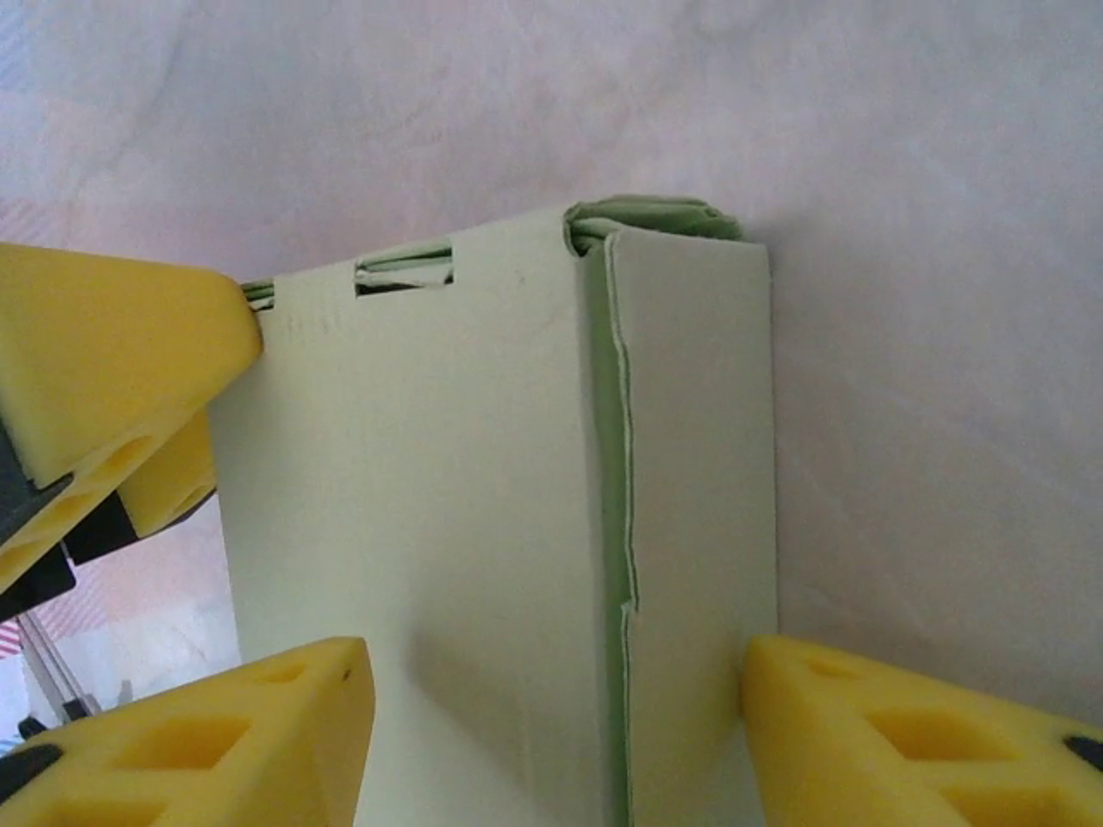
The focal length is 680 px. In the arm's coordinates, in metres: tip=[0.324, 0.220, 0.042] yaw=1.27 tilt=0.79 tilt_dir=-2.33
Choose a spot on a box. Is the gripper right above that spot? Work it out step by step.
Box: pixel (433, 519)
Going straight down, the gripper lands at: (554, 671)
Gap right in the picture: about -0.009 m
Gap up in the picture: about 0.022 m
Picture right, in the arm's axes = (cos(yaw), sin(yaw)) = (cos(1.27), sin(1.27)) = (0.296, 0.955)
Picture up, in the arm's axes = (-sin(yaw), cos(yaw)) = (-0.955, 0.296)
Move = gap right * picture right + gap up * picture up = -0.009 * (0.296, 0.955) + 0.022 * (-0.955, 0.296) = (-0.024, -0.002) m
Target = tip + move = (0.324, 0.220) + (-0.024, -0.002) = (0.300, 0.218) m
Length of the move = sqrt((-0.024)^2 + (-0.002)^2) = 0.024 m
Lined up (within 0.02 m)? 0.024 >= 0.02, so no
